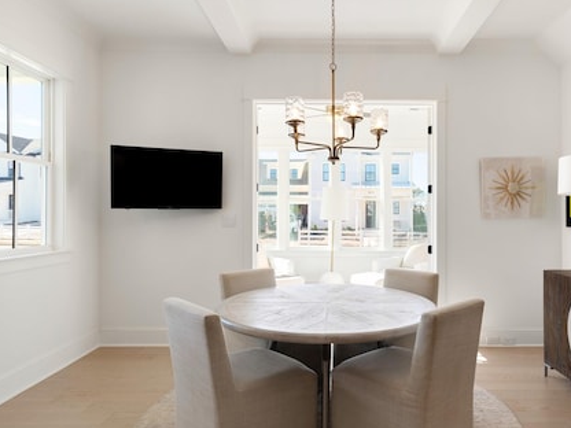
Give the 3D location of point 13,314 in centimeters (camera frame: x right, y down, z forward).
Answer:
(-180, 68, 298)

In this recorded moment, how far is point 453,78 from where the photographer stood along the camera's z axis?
140 inches

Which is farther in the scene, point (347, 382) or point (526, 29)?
point (526, 29)

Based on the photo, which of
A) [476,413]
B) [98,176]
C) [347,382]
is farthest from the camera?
[98,176]

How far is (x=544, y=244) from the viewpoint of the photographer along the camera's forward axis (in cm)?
340

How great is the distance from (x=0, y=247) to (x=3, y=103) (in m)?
1.00

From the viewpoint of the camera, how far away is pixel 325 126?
6065mm

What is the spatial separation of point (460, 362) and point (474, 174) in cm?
240

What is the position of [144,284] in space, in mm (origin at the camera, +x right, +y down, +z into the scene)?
(-1265, 658, 3911)

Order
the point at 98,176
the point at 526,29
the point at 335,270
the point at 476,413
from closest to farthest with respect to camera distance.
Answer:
the point at 476,413
the point at 526,29
the point at 98,176
the point at 335,270

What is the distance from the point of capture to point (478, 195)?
3502 millimetres

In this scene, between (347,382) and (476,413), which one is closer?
(347,382)

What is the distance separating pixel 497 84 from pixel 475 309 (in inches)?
109

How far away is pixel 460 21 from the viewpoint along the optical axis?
2885 millimetres

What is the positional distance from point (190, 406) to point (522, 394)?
2169mm

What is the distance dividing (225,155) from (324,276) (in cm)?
198

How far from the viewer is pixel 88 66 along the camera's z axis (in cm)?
384

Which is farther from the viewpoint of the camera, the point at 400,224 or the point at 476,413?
the point at 400,224

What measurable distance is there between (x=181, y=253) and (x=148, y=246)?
31 centimetres

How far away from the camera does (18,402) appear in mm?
2837

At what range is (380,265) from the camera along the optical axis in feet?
18.1

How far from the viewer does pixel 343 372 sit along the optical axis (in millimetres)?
1844

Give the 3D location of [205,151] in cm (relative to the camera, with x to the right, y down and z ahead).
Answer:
(-70, -57, 379)
